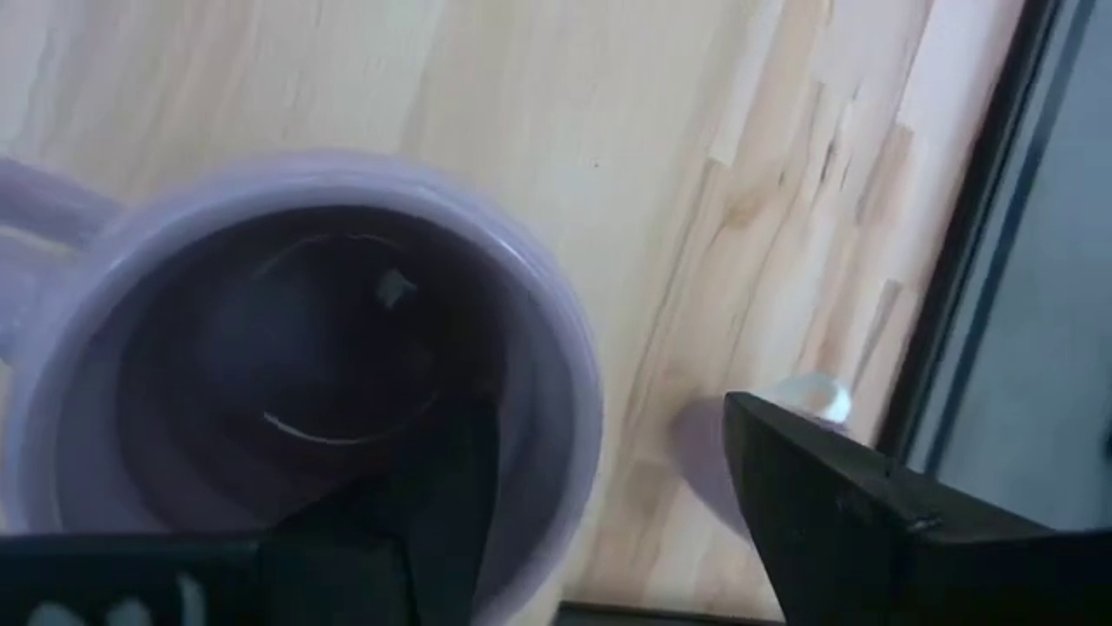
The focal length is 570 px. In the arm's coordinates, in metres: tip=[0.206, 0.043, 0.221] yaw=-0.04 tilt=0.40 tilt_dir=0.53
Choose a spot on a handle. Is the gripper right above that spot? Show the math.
Handle: at (52, 202)
Going straight down, the gripper lands at: (438, 290)
Gap right in the picture ≈ -0.121 m
Gap up in the picture ≈ 0.043 m
Picture right, in the arm's axes = (cos(yaw), sin(yaw)) = (cos(-0.04), sin(-0.04)) = (0.999, -0.040)
Picture up, in the arm's axes = (-sin(yaw), cos(yaw)) = (0.040, 0.999)
Move = gap right × picture right + gap up × picture up = -0.121 × (0.999, -0.040) + 0.043 × (0.040, 0.999) = (-0.119, 0.048) m
Target = tip + move = (0.206, 0.043) + (-0.119, 0.048) = (0.087, 0.091) m
Length of the move = √((-0.119)² + 0.048²) = 0.128 m
Lined up (within 0.02 m)? 0.128 ≥ 0.02, so no
